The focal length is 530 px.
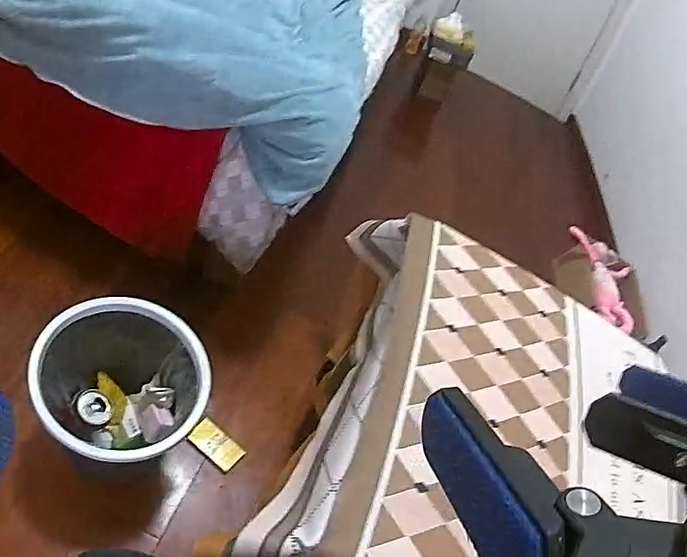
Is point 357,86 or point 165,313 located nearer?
point 165,313

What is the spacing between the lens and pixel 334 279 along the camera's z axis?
1308 millimetres

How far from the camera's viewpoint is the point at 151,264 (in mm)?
1119

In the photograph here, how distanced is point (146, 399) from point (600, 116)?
2.511m

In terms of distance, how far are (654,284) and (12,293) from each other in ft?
6.055

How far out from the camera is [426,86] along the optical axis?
221.8 cm

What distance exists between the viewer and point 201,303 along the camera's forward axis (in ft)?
3.637

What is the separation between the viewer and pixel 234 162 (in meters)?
0.856

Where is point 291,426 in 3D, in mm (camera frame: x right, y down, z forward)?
(-94, 293, 1008)

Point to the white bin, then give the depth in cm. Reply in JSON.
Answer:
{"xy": [119, 380], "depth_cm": 81.4}

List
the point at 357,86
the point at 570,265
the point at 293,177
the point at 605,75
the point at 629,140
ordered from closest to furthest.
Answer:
the point at 293,177 → the point at 357,86 → the point at 570,265 → the point at 629,140 → the point at 605,75

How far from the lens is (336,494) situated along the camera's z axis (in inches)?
19.60

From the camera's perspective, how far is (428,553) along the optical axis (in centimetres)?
48.8

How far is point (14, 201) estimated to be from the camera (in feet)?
3.497

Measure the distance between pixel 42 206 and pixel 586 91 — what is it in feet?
9.080

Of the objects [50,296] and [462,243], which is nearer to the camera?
[462,243]

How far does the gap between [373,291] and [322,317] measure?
0.266 m

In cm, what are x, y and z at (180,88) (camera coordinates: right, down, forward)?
(-24.8, -30.0, 75.8)
